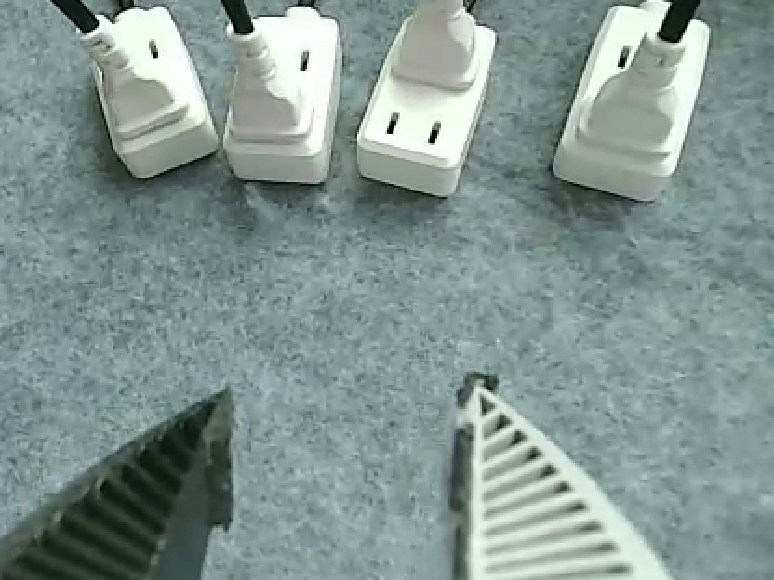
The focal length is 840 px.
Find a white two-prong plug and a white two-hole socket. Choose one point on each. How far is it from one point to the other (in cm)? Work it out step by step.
White two-prong plug: at (626, 132), depth ~ 21.1 cm
White two-hole socket: at (302, 39), depth ~ 25.0 cm
Offset in the image plane ~ 8.7 cm
Depth offset = 25.0 - 21.1 = 3.9 cm
Total distance = sqrt(offset in the image plane**2 + depth offset**2) = sqrt(8.7**2 + 3.9**2) = 9.5 cm
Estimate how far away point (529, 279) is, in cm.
23.3
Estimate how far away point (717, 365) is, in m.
0.22
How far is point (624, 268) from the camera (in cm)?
22.9
